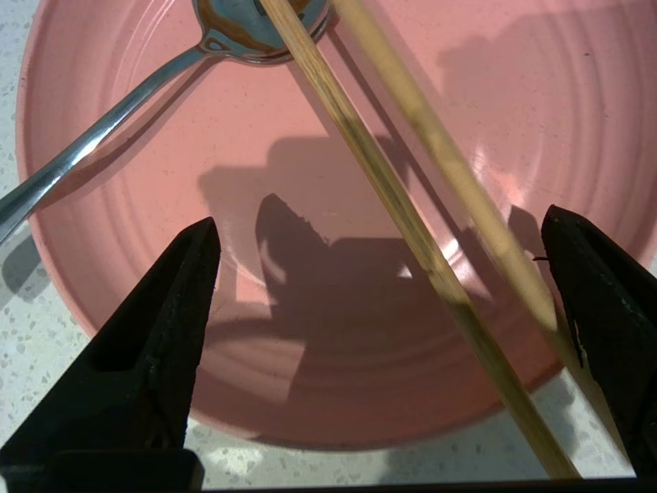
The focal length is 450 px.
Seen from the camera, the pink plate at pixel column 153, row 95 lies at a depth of 0.17 meters.
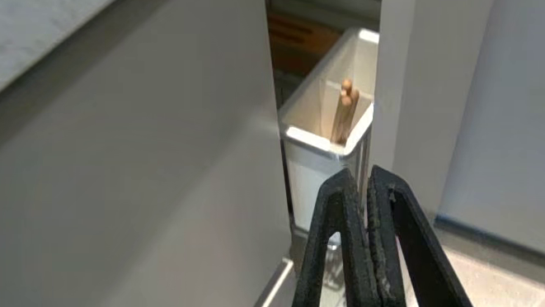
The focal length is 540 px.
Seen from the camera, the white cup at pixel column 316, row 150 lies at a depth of 0.46 meters.
